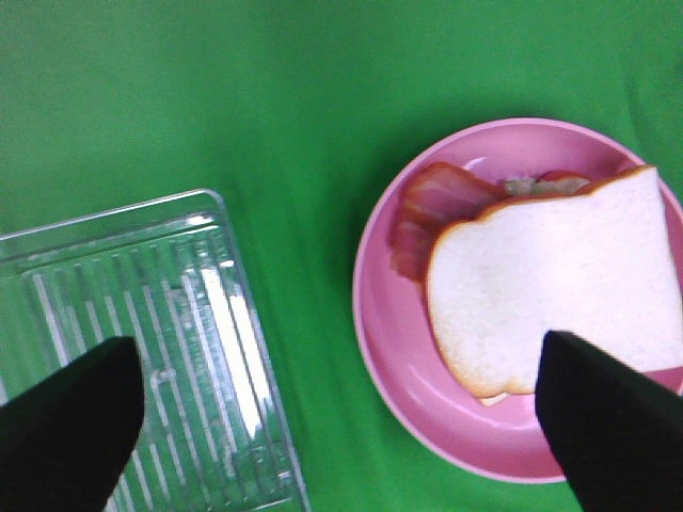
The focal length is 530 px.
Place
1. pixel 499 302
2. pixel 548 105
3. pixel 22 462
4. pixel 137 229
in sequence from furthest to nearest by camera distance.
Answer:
pixel 548 105
pixel 137 229
pixel 499 302
pixel 22 462

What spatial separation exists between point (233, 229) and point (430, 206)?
11.6 cm

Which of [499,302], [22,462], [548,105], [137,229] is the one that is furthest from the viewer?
[548,105]

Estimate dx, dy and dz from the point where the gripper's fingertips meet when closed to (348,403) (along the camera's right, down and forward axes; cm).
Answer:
(0.5, 7.3, 20.1)

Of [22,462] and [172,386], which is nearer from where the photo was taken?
[22,462]

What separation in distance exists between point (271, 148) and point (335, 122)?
0.04 metres

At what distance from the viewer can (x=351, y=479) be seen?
0.32 m

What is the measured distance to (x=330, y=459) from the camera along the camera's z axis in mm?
323

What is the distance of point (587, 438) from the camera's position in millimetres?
101

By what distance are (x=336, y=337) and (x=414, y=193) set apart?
3.91 inches

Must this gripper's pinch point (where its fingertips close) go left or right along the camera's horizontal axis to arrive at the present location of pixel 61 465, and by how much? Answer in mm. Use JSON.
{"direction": "left", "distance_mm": 46}

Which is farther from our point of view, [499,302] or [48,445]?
[499,302]

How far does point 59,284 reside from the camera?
30.2cm

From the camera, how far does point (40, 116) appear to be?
0.30m

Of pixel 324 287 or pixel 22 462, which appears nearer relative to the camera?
pixel 22 462

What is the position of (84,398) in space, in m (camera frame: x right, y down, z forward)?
(-0.045, 0.029, 0.094)

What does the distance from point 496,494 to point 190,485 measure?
0.618 ft

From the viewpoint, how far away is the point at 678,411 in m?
0.08

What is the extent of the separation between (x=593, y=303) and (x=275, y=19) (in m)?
0.23

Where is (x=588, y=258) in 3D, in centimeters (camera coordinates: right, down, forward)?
(12.9, 1.4, 27.5)

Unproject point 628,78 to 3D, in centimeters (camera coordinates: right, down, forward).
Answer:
(18.0, -9.6, 33.2)

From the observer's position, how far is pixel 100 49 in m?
0.30

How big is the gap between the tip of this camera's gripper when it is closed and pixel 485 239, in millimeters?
172

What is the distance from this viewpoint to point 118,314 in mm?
307

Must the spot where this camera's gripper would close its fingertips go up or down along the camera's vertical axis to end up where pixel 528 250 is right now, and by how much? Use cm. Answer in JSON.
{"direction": "up", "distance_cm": 2.3}

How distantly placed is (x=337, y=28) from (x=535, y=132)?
13.0 cm

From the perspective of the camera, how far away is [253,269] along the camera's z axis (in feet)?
1.03
